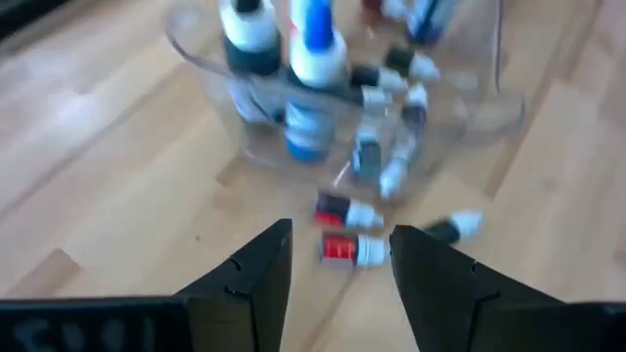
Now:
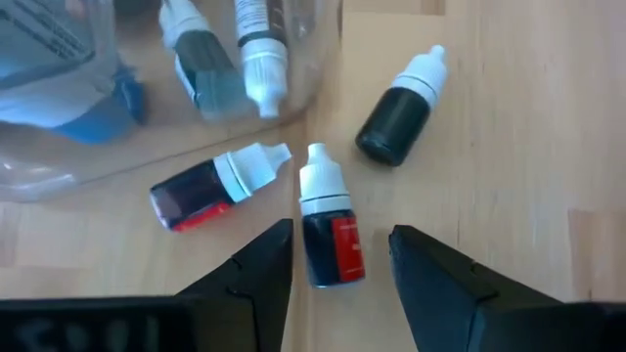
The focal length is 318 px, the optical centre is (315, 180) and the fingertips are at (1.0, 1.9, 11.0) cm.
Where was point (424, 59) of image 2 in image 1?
[467, 217]
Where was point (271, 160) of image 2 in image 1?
[374, 218]
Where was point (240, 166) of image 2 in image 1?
[361, 210]
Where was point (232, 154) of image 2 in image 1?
[359, 202]
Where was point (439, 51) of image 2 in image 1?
[477, 216]
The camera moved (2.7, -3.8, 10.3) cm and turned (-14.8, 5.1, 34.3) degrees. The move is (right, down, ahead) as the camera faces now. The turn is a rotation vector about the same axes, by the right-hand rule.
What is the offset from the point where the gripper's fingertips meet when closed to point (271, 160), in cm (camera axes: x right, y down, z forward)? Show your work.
In image 1: (374, 218)
Lens distortion: small
Without the rotation = (374, 218) rotated by (14.8, -5.1, -34.3) degrees = (334, 108)
Shift in x = 334 - 271 = 63 px
Pixels from centre = 334 - 315 = 19 px
Depth = (focal length × move right - pixels from centre × move ahead) / shift = (318 × 2.7 - 19 × 10.3) / 63 = (858.6 - 195.7) / 63 = 662.9 / 63 = 10.5 cm
Right of the camera = (x - centre x) × depth / focal length = (271 - 315) × 10.5 / 318 = -1.5 cm
Down from the camera = (y - centre y) × depth / focal length = (160 - 180) × 10.5 / 318 = -0.7 cm
Offset = (right, down, depth) - fingertips = (-1.5, -0.7, 10.5) - (1.0, 1.9, 11.0) = (-2.5, -2.6, -0.5) cm
If I closed now, would that point be between the fingertips? no
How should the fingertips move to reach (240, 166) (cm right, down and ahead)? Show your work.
In image 1: (361, 210)
Lens distortion: small
Without the rotation = (361, 210) rotated by (14.8, -5.1, -34.3) degrees = (319, 109)
Shift in x = 319 - 240 = 79 px
Pixels from centre = 319 - 315 = 4 px
Depth = (focal length × move right - pixels from centre × move ahead) / shift = (318 × 2.7 - 4 × 10.3) / 79 = (858.6 - 41.2) / 79 = 817.4 / 79 = 10.3 cm
Right of the camera = (x - centre x) × depth / focal length = (240 - 315) × 10.3 / 318 = -2.4 cm
Down from the camera = (y - centre y) × depth / focal length = (166 - 180) × 10.3 / 318 = -0.5 cm
Offset = (right, down, depth) - fingertips = (-2.4, -0.5, 10.3) - (1.0, 1.9, 11.0) = (-3.4, -2.4, -0.7) cm
If I closed now, would that point be between the fingertips? no
